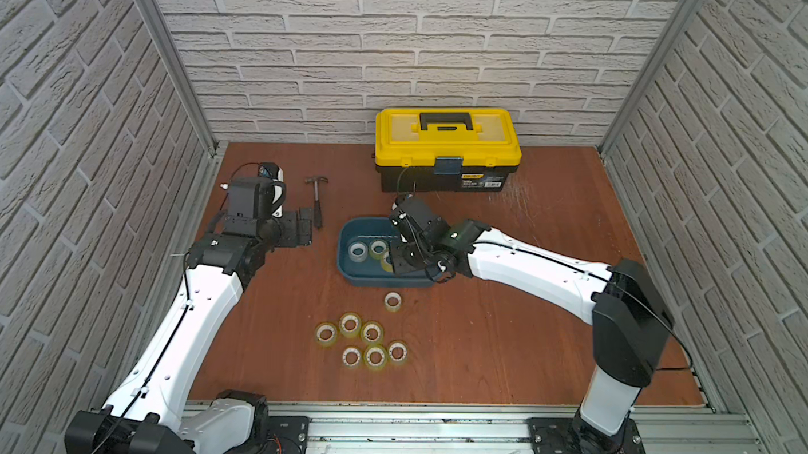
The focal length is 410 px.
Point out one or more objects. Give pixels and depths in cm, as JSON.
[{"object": "yellow tape roll seven", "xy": [351, 356], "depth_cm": 84.8}, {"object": "grey claw hammer", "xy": [314, 180], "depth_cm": 112.9}, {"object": "yellow black toolbox", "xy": [416, 149], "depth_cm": 100.5}, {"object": "yellow tape roll three", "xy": [351, 323], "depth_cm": 88.9}, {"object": "yellow tape roll two", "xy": [325, 334], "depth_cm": 87.5}]
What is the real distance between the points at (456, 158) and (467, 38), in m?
0.290
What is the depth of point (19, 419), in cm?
62.6
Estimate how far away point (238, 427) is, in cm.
61.1
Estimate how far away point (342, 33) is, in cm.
100.0
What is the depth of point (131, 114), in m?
0.885
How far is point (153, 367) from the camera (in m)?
0.426
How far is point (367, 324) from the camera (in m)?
0.880
